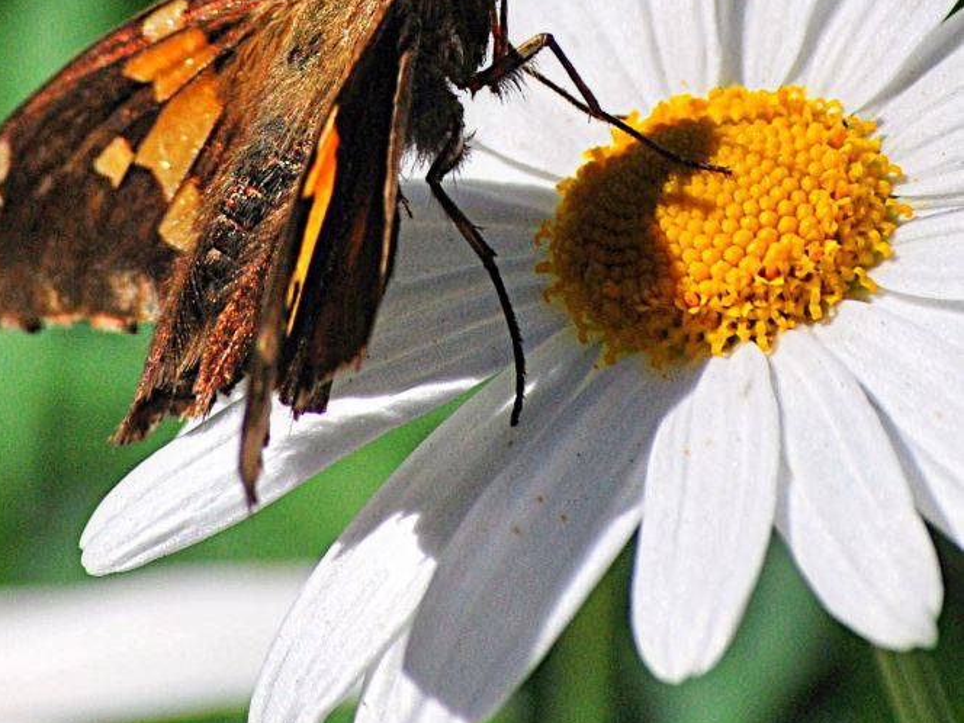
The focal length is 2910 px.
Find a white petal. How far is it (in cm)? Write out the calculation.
Location: (365, 399)
Edges: (90, 569), (548, 190)
Size in the image = √((548 − 90)² + (569 − 190)²) = 594 px
Real size ≈ 2.6 cm
Depth = focal length × real size / size in the image = 2910 × 2.6 / 594 = 12.7 cm
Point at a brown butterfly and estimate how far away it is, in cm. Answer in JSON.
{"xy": [254, 151], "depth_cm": 12.5}
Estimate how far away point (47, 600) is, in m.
0.178
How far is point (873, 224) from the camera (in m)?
0.122
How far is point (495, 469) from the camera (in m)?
0.121
